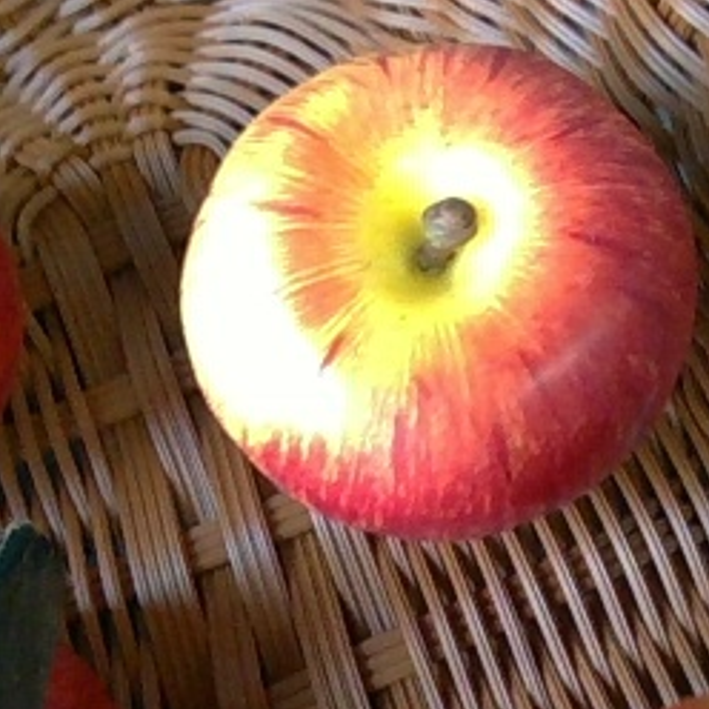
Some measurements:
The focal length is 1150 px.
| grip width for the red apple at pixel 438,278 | 7 centimetres. |
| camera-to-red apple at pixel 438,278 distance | 14 centimetres. |
